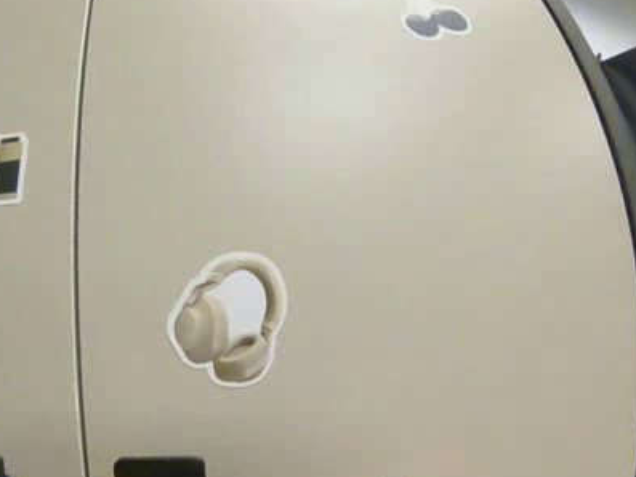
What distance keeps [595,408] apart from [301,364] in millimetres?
137

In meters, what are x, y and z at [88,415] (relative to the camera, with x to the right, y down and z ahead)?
(-0.085, 0.074, 0.167)

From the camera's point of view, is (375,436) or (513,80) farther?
(513,80)

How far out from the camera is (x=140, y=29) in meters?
0.22

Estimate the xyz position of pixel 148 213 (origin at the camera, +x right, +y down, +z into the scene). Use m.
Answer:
(-0.065, -0.013, 0.194)

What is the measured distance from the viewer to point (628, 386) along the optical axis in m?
0.20

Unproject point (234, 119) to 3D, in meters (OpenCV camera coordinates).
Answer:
(-0.033, -0.058, 0.210)

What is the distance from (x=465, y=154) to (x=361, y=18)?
0.303ft

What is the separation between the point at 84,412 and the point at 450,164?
190 mm

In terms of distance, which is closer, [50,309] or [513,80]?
[50,309]

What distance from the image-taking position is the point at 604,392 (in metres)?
0.20

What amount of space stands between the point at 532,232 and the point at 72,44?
231 mm

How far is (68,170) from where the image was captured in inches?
7.67

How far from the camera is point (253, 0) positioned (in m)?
0.23

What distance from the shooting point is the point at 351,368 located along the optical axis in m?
0.19

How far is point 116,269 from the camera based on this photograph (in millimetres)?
185

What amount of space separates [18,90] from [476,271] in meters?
0.22

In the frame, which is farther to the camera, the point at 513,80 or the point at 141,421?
the point at 513,80

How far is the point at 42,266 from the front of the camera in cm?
18.2

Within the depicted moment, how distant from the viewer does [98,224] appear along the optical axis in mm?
190

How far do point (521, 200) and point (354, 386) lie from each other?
119mm
